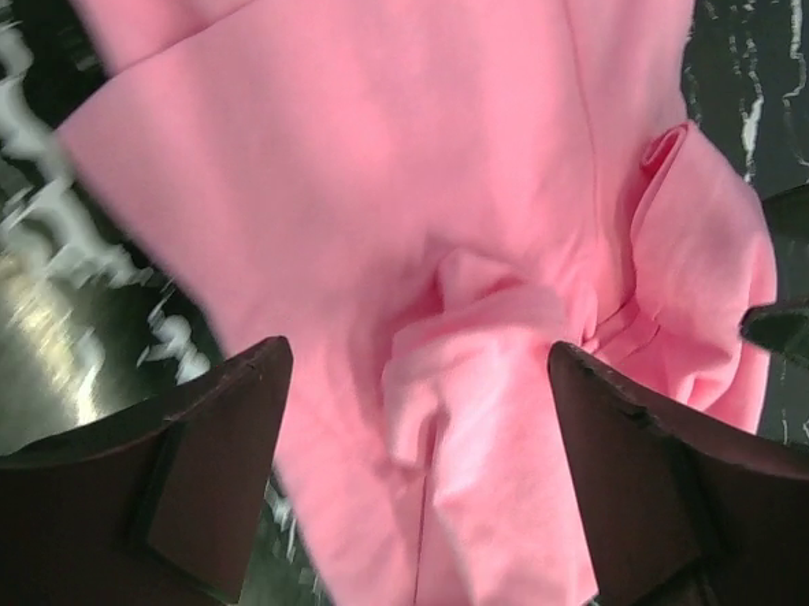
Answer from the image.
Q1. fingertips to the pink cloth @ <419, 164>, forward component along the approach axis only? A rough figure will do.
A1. Roughly 7 cm.

